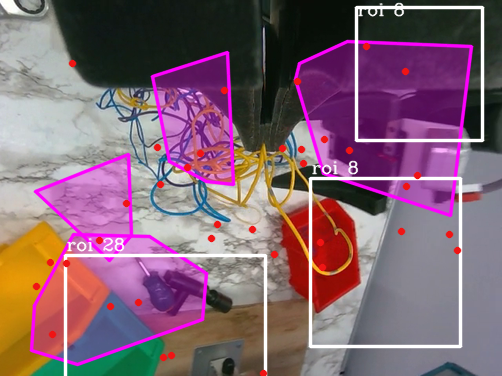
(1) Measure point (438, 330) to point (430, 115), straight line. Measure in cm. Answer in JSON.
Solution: {"answer_cm": 57.1}
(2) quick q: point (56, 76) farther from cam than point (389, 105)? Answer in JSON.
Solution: {"answer": true}
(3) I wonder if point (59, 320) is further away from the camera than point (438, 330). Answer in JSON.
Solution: {"answer": false}
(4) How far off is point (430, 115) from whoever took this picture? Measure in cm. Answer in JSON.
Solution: {"answer_cm": 30.8}
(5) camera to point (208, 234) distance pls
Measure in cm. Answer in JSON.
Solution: {"answer_cm": 50.1}
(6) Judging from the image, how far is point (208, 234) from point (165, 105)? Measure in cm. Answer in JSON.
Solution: {"answer_cm": 21.1}
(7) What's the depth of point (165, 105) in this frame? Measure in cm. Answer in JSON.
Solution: {"answer_cm": 42.3}
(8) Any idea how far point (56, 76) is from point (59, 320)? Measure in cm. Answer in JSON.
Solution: {"answer_cm": 29.3}
